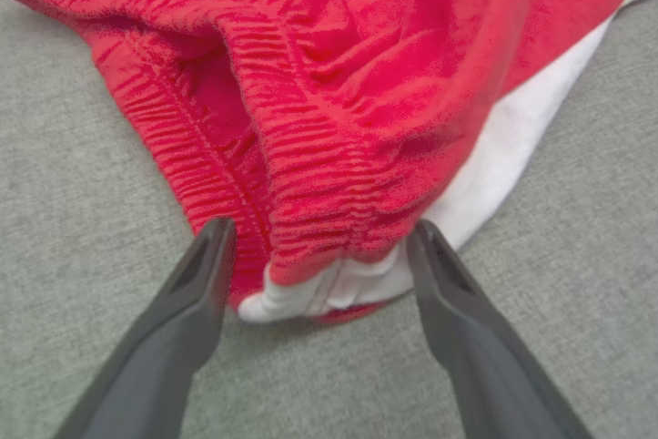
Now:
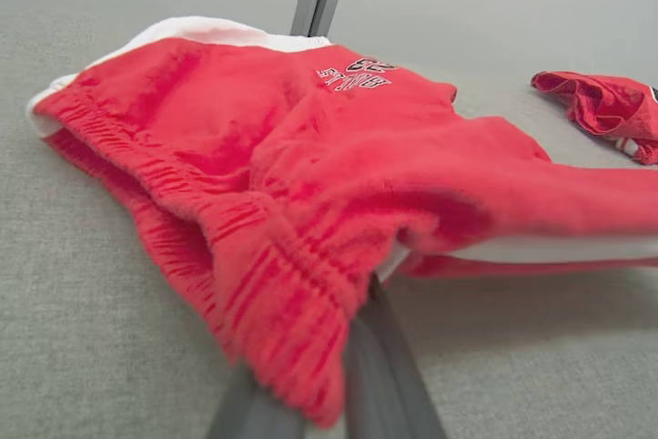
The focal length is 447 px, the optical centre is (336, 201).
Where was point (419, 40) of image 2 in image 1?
out of view
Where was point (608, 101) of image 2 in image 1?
out of view
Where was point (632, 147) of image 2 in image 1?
out of view
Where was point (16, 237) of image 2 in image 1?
out of view
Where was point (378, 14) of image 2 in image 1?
out of view
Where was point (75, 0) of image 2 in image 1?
out of view
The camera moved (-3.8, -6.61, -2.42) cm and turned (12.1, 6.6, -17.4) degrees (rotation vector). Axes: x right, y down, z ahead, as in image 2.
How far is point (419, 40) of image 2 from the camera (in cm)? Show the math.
Same point in image 1: out of view, so can't triangulate
Depth by eye ≈ 76.6 cm
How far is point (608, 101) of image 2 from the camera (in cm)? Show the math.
Same point in image 1: out of view, so can't triangulate
Depth by eye ≈ 41.8 cm
